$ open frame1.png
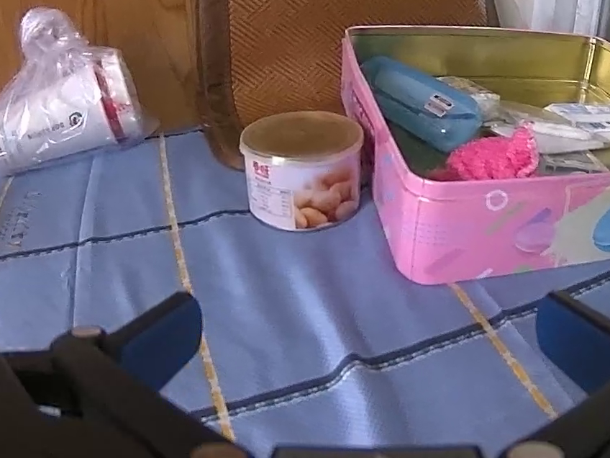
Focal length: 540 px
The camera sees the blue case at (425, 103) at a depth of 45 cm.
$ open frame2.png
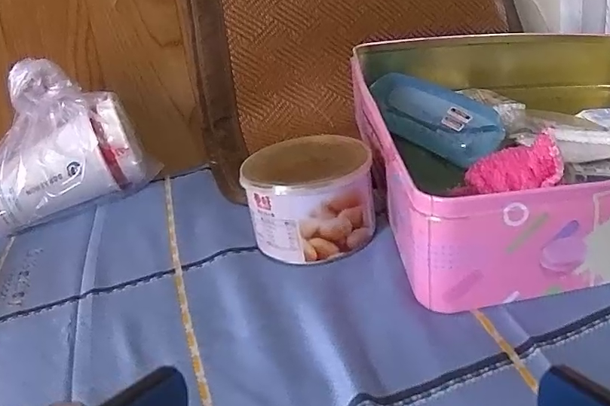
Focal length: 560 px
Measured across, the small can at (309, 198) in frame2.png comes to 8 cm.
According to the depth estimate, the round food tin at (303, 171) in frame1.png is 34 cm from the camera.
